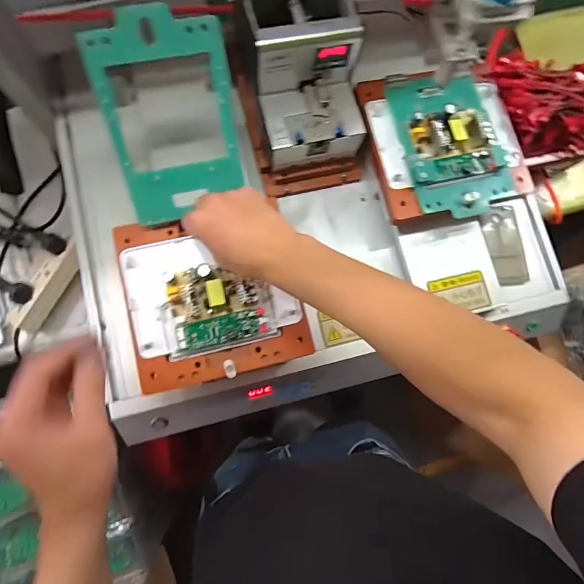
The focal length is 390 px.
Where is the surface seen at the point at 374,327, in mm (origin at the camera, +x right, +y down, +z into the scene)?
(74, 32, 340)

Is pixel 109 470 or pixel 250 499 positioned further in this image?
pixel 250 499

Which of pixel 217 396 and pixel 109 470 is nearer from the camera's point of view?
pixel 109 470

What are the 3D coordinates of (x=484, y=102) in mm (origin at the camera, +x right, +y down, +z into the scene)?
(263, -258, 531)

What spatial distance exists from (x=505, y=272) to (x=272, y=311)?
348mm

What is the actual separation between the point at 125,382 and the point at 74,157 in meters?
0.309

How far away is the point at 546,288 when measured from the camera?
1.822 feet

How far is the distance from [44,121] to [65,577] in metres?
0.521

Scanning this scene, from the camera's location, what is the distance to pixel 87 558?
282 mm

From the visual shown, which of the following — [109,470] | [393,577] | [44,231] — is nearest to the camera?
[109,470]

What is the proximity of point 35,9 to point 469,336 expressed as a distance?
0.669 metres

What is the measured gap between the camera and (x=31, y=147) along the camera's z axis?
0.596 metres

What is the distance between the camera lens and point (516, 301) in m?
0.548

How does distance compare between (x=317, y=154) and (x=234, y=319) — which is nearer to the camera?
(x=234, y=319)

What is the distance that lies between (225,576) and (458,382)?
31.9 cm

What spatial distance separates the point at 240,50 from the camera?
543 millimetres

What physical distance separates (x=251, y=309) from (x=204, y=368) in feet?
0.281

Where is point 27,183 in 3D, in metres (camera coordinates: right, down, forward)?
(-0.411, -0.168, 0.609)

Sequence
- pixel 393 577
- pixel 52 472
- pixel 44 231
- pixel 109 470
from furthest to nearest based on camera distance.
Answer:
pixel 44 231 → pixel 393 577 → pixel 109 470 → pixel 52 472

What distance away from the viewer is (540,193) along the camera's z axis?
0.756 meters

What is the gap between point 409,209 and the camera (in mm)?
490

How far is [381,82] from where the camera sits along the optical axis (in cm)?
52.5

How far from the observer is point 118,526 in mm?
609
